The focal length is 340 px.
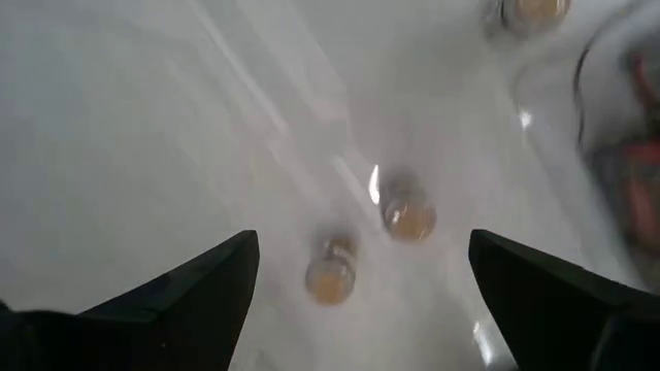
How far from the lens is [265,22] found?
10.88 inches

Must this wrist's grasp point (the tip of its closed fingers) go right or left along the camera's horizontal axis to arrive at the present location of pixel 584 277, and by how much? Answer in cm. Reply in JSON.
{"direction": "right", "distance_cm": 4.2}

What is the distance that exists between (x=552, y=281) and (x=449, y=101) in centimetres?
23.1

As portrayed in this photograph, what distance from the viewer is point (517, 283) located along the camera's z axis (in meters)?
0.082

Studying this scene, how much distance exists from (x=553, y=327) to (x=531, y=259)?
0.052 ft

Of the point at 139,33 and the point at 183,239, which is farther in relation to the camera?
the point at 183,239

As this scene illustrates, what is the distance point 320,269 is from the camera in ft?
0.883

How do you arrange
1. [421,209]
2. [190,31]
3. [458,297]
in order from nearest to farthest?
[421,209] → [190,31] → [458,297]

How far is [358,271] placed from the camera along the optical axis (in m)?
0.319

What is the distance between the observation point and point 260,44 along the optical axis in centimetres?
28.1

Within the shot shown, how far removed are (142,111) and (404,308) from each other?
1.005ft

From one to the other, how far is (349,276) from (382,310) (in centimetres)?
8.5

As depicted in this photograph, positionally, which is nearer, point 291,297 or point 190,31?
point 190,31

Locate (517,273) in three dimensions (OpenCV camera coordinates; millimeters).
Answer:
(44, 21, 82)

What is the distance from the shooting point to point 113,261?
0.340 meters

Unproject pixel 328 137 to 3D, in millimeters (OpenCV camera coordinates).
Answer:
(-6, -43, 293)

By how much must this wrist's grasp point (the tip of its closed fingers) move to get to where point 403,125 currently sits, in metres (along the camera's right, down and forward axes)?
(0.047, -0.071, 0.176)

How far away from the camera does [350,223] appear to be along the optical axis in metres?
0.309

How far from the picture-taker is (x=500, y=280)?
8.8cm

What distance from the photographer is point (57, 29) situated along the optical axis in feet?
0.962

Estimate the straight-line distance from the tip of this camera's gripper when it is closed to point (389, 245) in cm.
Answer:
20.8

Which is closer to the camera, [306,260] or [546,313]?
[546,313]

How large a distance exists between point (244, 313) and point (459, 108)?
246mm

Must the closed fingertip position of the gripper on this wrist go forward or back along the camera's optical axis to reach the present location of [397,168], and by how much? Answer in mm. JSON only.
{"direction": "forward", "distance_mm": 185}

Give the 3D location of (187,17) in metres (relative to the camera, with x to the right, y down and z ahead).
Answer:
(-0.126, -0.143, 0.281)

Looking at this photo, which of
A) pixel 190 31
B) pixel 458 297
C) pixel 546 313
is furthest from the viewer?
pixel 458 297

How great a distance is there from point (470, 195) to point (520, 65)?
0.368ft
